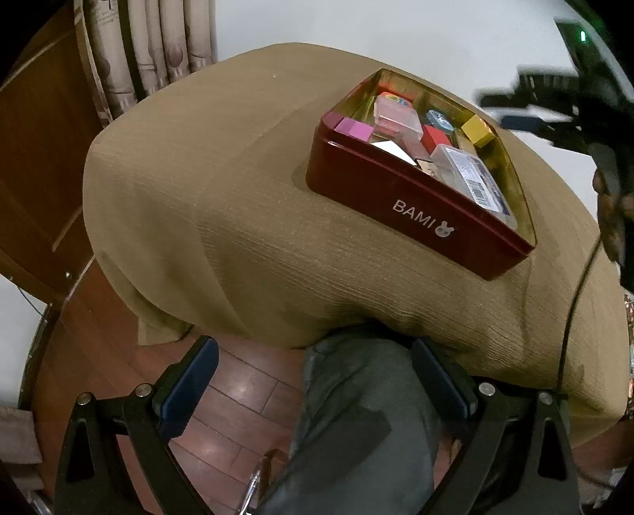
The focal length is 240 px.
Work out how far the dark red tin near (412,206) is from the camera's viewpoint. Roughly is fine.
13 cm
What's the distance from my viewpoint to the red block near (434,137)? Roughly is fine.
20 cm
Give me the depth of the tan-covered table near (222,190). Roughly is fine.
15 cm
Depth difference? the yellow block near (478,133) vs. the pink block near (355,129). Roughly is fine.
4 cm
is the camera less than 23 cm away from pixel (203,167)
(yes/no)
yes
